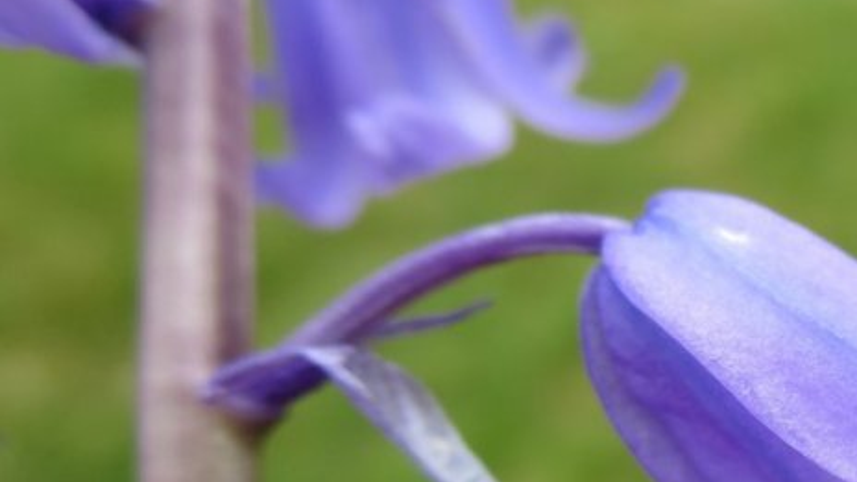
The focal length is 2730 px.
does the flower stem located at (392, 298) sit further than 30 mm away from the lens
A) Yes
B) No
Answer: A)
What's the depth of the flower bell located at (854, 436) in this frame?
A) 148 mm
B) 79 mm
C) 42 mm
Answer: B)
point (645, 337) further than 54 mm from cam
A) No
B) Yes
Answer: B)
